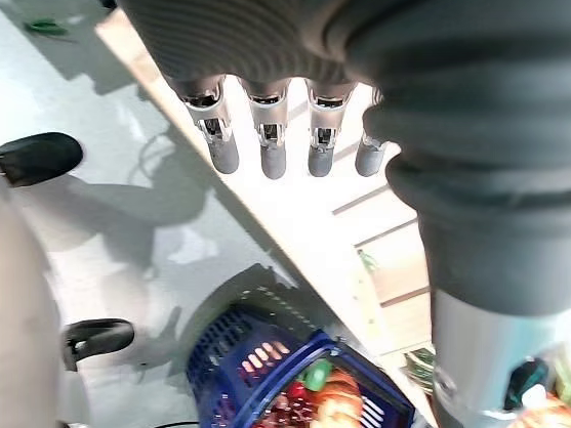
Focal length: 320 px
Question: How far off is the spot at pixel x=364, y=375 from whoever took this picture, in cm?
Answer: It's 54.7 cm away.

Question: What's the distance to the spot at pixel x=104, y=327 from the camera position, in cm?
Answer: About 61.4 cm from the camera.

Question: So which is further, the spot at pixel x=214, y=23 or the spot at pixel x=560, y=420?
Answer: The spot at pixel x=560, y=420 lies farther out.

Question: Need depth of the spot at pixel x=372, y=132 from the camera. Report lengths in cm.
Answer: 7.6 cm.

